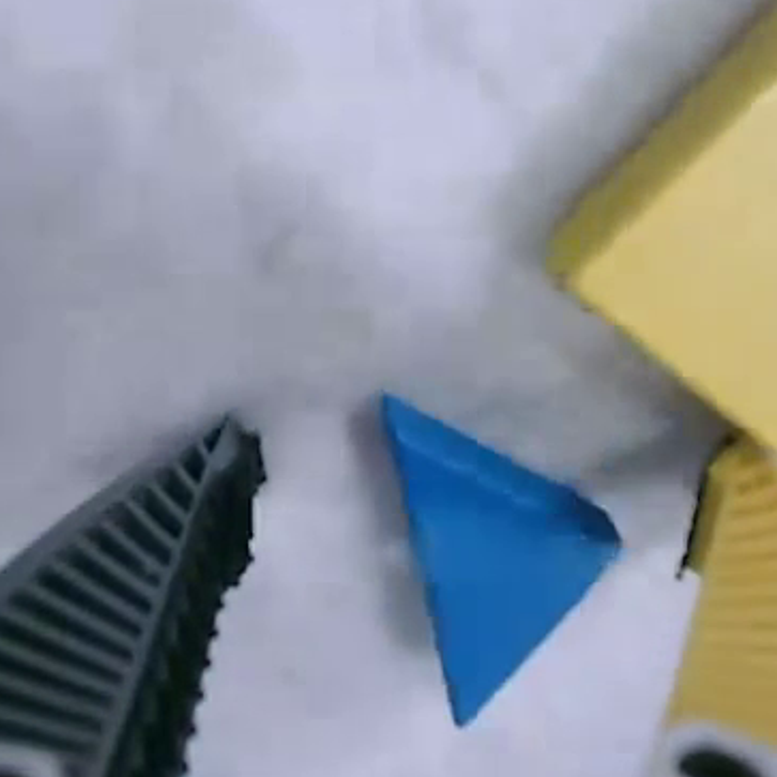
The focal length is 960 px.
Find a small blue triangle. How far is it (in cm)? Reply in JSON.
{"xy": [489, 559], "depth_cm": 11.3}
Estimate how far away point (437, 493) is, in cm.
11.0
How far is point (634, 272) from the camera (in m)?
0.094
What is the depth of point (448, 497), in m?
0.111
